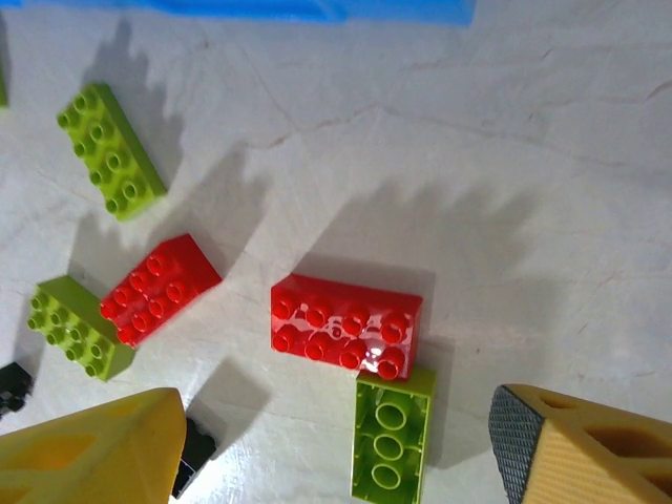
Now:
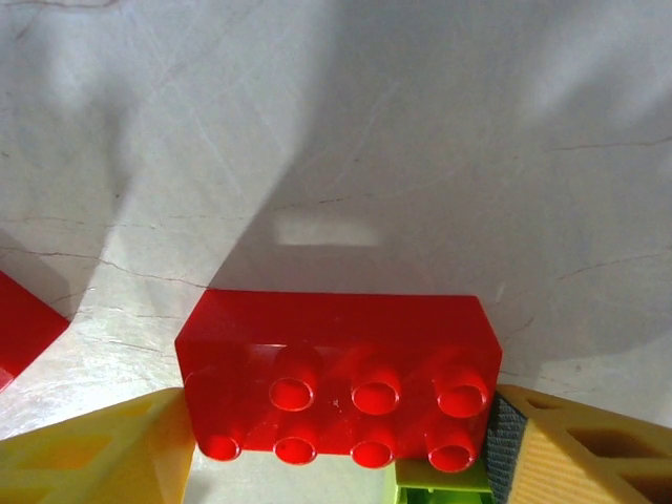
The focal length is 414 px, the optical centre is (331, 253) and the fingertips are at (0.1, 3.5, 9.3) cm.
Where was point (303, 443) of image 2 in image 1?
[319, 349]
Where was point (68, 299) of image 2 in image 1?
[224, 268]
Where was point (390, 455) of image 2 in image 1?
[357, 363]
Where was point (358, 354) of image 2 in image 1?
[348, 305]
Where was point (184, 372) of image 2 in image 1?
[272, 301]
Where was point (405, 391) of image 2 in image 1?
[367, 327]
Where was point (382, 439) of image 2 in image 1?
[354, 352]
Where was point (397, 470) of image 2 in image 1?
[357, 375]
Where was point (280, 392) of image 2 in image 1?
[312, 317]
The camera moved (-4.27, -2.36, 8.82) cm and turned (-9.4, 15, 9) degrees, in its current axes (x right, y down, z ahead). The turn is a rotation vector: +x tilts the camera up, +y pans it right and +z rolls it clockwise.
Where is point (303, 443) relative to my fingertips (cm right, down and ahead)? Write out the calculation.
In image 1: (319, 349)
Lens distortion: small
Without the rotation = (319, 349) rotated by (9.4, -15, -9) degrees = (219, 291)
Parallax in y = 291 - 443 = -152 px
Pixels from centre = 291 - 253 = 38 px
Depth = (focal length · move down - pixels from centre · move ahead) / parallax = (414 · (-2.36) - 38 · 8.82) / (-152) = (-977.04 - 335.16) / (-152) = -1312.2 / (-152) = 8.6 cm
Right of the camera = (x - centre x) · depth / focal length = (303 - 331) · 8.6 / 414 = -0.6 cm
Down from the camera = (y - centre y) · depth / focal length = (443 - 253) · 8.6 / 414 = 3.9 cm
Offset = (right, down, depth) - fingertips = (-0.6, 3.9, 8.6) - (0.1, 3.5, 9.3) = (-0.7, 0.4, -0.7) cm
Between the fingers? yes
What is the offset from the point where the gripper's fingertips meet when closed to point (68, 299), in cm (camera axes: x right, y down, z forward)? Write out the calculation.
In image 1: (224, 268)
Lens distortion: small
Without the rotation = (224, 268) rotated by (9.4, -15, -9) degrees = (95, 225)
Parallax in y = 225 - 299 = -74 px
Pixels from centre = 225 - 253 = -28 px
Depth = (focal length · move down - pixels from centre · move ahead) / parallax = (414 · (-2.36) - (-28) · 8.82) / (-74) = (-977.04 - (-246.96)) / (-74) = -730.08 / (-74) = 9.9 cm
Right of the camera = (x - centre x) · depth / focal length = (68 - 331) · 9.9 / 414 = -6.3 cm
Down from the camera = (y - centre y) · depth / focal length = (299 - 253) · 9.9 / 414 = 1.1 cm
Offset = (right, down, depth) - fingertips = (-6.3, 1.1, 9.9) - (0.1, 3.5, 9.3) = (-6.4, -2.4, 0.6) cm
Between the fingers? no
